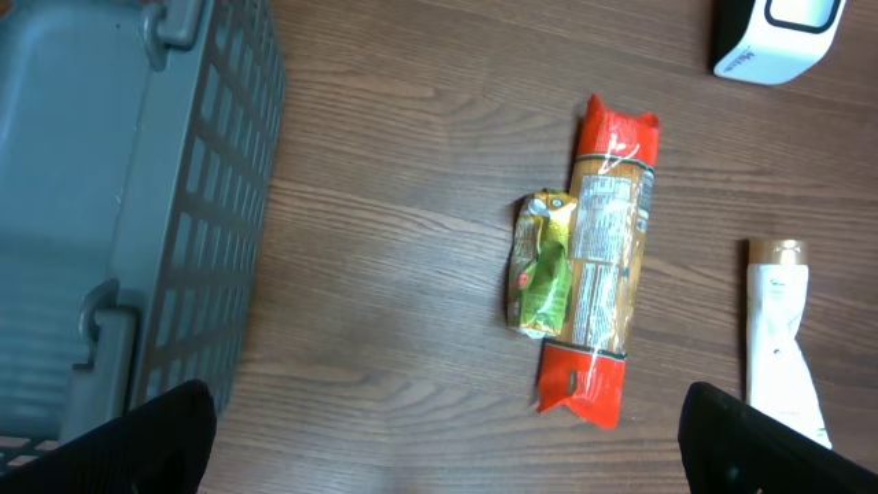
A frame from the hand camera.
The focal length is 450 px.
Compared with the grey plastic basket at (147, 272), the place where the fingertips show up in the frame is lower.
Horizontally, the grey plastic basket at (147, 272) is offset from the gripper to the left.
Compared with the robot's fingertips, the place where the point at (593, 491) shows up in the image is lower.
